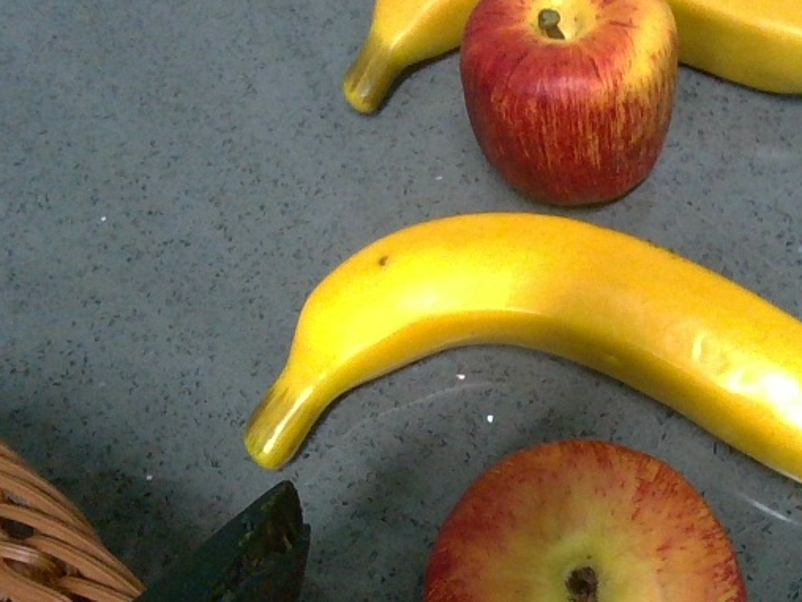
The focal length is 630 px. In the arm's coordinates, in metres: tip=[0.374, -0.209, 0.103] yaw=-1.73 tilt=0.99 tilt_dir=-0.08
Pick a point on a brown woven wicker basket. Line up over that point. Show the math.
Brown woven wicker basket: at (59, 585)
Spot straight below the gripper: (554, 523)
Error right in the image ≈ -0.102 m
Error up in the image ≈ -0.012 m
Image right, in the arm's axes = (cos(yaw), sin(yaw)) = (cos(-1.73), sin(-1.73)) = (-0.159, -0.987)
Image up, in the arm's axes = (-sin(yaw), cos(yaw)) = (0.987, -0.159)
Move = error right × image right + error up × image up = -0.102 × (-0.159, -0.987) + (-0.012) × (0.987, -0.159) = (0.004, 0.103) m
Goal = tip + move = (0.374, -0.209) + (0.004, 0.103) = (0.378, -0.106) m
Length of the move = √(0.004² + 0.103²) = 0.103 m
Already lined up (within 0.02 m)? 0.103 ≥ 0.02, so no
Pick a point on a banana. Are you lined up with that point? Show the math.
Banana: at (581, 293)
Spot straight below the gripper: (554, 523)
Error right in the image ≈ 0.008 m
Error up in the image ≈ 0.067 m
Image right, in the arm's axes = (cos(yaw), sin(yaw)) = (cos(-1.73), sin(-1.73)) = (-0.159, -0.987)
Image up, in the arm's axes = (-sin(yaw), cos(yaw)) = (0.987, -0.159)
Move = error right × image right + error up × image up = 0.008 × (-0.159, -0.987) + 0.067 × (0.987, -0.159) = (0.065, -0.019) m
Goal = tip + move = (0.374, -0.209) + (0.065, -0.019) = (0.439, -0.228) m
Length of the move = √(0.065² + (-0.019)²) = 0.068 m
Lined up (within 0.02 m)? 0.068 ≥ 0.02, so no
